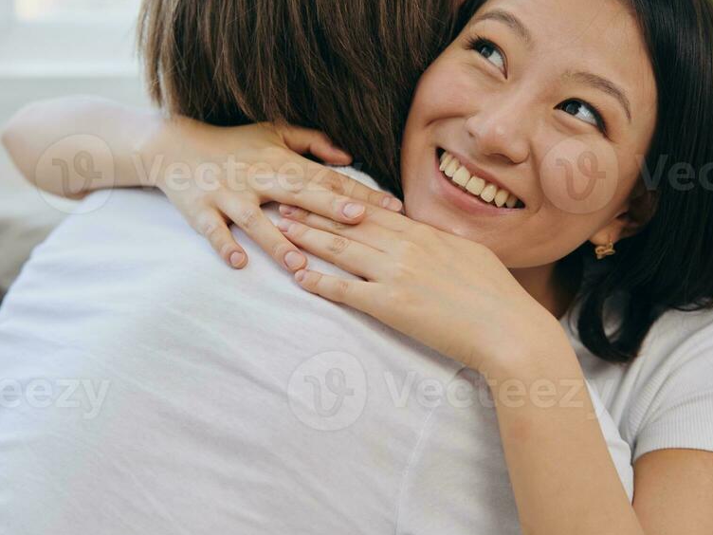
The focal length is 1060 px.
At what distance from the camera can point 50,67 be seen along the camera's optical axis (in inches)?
67.7

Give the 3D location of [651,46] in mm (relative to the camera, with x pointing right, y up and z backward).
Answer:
(267, 200, -937)

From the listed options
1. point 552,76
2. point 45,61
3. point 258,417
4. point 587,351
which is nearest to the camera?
point 258,417

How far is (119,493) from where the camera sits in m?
0.75

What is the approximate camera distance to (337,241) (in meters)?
0.80

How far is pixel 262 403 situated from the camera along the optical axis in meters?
0.74

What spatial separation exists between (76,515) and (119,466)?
0.04m

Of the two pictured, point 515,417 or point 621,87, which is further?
point 621,87

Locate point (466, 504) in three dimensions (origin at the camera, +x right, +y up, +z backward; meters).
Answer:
(0.08, -0.17, -0.77)

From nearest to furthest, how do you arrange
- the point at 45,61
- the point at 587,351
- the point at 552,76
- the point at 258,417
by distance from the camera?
the point at 258,417, the point at 552,76, the point at 587,351, the point at 45,61

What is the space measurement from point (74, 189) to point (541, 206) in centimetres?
49

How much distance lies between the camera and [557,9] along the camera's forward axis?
0.92 m

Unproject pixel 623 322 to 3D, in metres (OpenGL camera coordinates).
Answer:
(0.27, -0.06, -1.08)

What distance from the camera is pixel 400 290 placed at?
764mm

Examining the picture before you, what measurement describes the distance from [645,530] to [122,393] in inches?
17.1

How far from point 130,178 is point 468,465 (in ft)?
1.47

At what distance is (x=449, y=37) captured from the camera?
3.30ft

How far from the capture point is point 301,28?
2.85 feet

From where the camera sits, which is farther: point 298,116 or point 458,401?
point 298,116

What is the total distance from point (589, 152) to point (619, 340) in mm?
246

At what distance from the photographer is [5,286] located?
1.19 metres

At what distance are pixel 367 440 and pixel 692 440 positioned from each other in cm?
35

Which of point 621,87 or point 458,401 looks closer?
point 458,401
